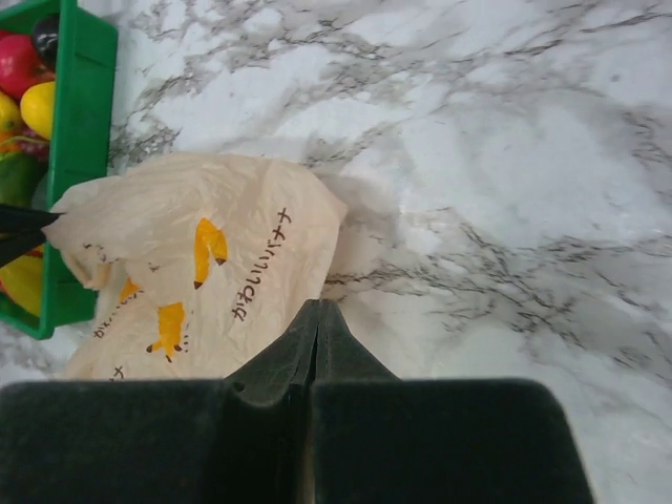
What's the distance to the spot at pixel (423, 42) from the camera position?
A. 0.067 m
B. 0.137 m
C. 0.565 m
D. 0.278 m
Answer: D
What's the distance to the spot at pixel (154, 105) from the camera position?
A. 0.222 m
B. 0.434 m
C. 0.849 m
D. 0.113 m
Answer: B
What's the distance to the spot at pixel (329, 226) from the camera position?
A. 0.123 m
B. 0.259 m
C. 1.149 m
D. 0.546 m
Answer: B
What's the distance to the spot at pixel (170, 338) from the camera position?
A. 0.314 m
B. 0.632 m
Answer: A
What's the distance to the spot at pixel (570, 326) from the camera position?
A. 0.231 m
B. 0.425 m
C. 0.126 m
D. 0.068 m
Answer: A
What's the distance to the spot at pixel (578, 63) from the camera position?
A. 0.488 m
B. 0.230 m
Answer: B
